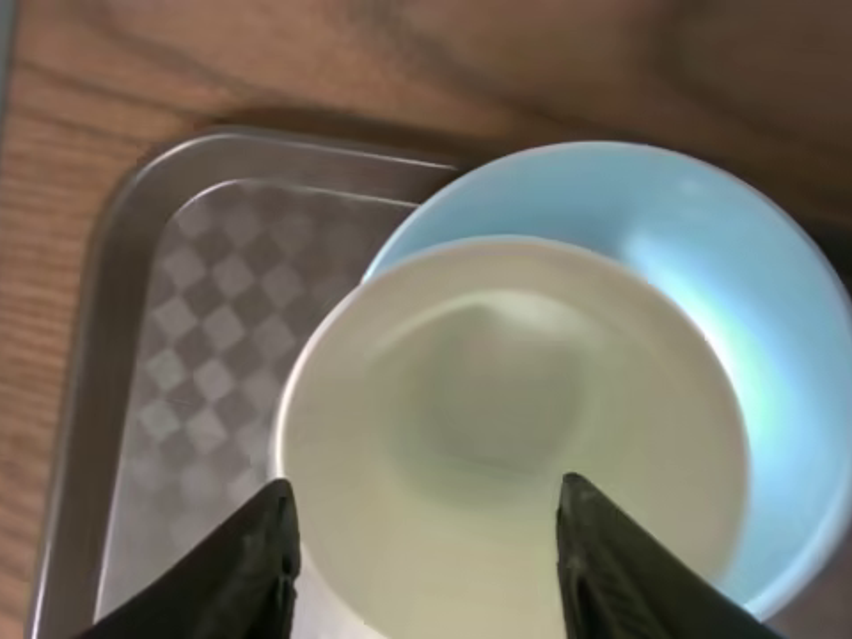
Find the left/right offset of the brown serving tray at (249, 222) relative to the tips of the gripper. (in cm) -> left by 5.7cm
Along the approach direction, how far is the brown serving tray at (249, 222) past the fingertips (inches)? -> 4.6in
